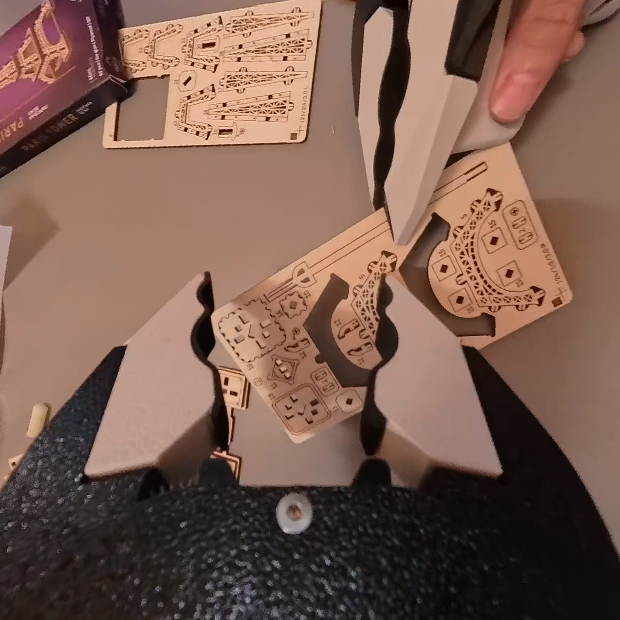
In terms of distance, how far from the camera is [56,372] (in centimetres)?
24.7

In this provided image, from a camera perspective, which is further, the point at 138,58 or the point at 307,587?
the point at 138,58

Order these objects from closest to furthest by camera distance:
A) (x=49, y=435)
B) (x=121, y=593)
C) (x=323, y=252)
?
(x=121, y=593), (x=49, y=435), (x=323, y=252)

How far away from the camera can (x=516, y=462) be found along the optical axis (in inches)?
2.51

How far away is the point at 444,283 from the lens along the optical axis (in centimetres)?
15.3

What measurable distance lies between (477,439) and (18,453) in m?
0.366

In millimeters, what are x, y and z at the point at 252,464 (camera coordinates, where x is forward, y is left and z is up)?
(206, 40, -105)

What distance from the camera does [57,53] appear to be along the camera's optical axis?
21.8 cm

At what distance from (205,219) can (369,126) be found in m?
0.124

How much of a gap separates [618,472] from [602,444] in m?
0.014

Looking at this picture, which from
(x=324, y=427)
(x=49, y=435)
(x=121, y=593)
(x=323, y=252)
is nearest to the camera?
(x=121, y=593)

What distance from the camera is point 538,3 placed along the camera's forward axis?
10.7cm

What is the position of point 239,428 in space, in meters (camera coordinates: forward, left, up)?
(0.208, 0.049, -0.081)

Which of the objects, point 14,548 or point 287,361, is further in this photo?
point 287,361

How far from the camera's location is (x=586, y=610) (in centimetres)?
4.6

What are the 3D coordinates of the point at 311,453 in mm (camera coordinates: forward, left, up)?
(196, 0, -92)

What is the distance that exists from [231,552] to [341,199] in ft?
0.593

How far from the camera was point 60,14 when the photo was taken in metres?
0.218

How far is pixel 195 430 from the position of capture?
0.218 ft

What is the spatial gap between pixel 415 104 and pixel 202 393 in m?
0.126

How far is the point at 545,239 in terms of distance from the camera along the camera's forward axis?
0.147m

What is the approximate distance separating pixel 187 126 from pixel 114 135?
6.6 centimetres
